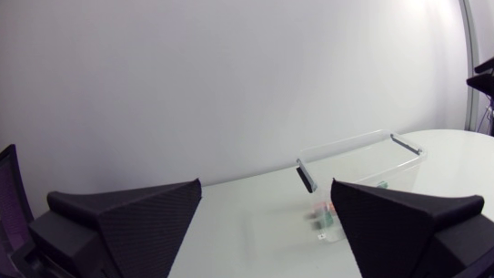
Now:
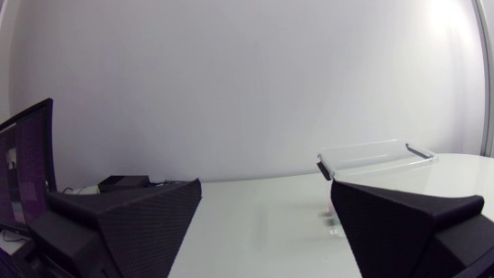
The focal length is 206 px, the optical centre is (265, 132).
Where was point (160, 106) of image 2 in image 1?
[124, 117]
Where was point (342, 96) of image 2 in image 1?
[317, 82]
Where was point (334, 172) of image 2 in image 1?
[317, 184]
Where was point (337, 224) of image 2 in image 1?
[325, 227]
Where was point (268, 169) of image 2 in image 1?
[246, 167]
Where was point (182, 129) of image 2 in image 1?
[151, 138]
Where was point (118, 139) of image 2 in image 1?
[89, 156]
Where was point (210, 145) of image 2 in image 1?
[182, 151]
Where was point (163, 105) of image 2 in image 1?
[127, 115]
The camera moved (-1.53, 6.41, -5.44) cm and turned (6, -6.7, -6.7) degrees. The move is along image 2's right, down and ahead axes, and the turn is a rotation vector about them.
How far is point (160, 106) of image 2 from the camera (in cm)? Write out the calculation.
In image 1: (124, 117)
Lens distortion: too large to triangulate
Estimated depth ≈ 76.5 cm
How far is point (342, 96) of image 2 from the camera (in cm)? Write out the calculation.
In image 1: (317, 82)
Lens distortion: too large to triangulate
Estimated depth ≈ 76.8 cm
